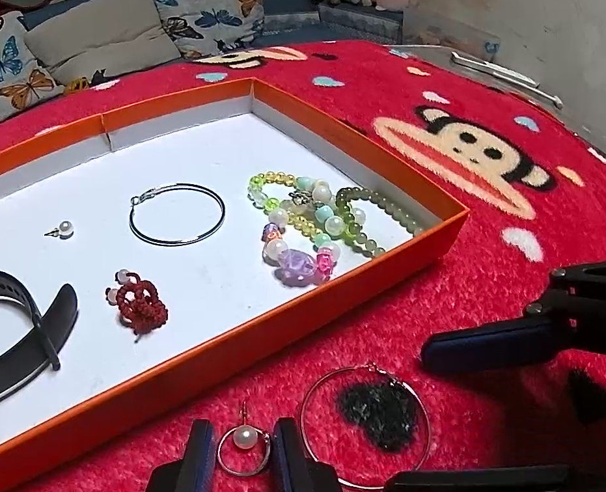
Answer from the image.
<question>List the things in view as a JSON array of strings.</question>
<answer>["orange-edged box with white inside", "silver hoop earrings", "pearl stud", "beaded bracelets", "dark red knotted cord with beads", "black strap", "ring-shaped piece with pearl-like bead", "red monkey-print cloth", "butterfly-print cushions", "black gripper parts"]</answer>
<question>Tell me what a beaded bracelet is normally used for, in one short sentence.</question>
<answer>It is worn around the wrist as decoration.</answer>
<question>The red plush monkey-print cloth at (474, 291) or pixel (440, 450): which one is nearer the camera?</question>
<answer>pixel (440, 450)</answer>
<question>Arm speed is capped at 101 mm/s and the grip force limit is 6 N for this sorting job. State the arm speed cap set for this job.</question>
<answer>101 mm/s</answer>
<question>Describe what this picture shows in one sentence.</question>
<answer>A gripper holds a small ring-shaped piece with a pearl-like bead over a red monkey-print cloth, beside an orange-edged box with a white inside that holds jewelry and a black strap.</answer>
